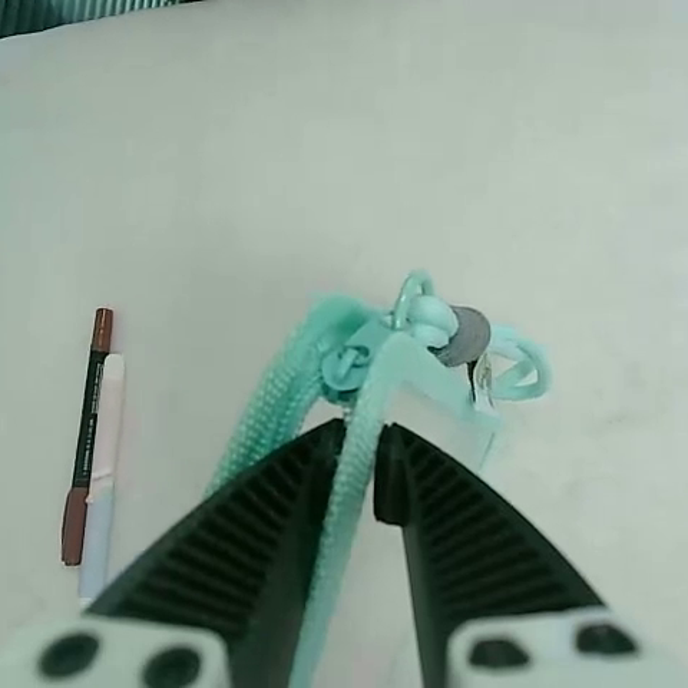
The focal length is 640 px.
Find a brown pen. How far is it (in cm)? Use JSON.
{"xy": [76, 502], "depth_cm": 33.2}
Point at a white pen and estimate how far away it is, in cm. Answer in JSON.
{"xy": [95, 559], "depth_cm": 32.7}
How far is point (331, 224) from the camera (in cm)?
32.4
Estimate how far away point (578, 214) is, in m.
0.298
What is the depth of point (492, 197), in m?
0.308
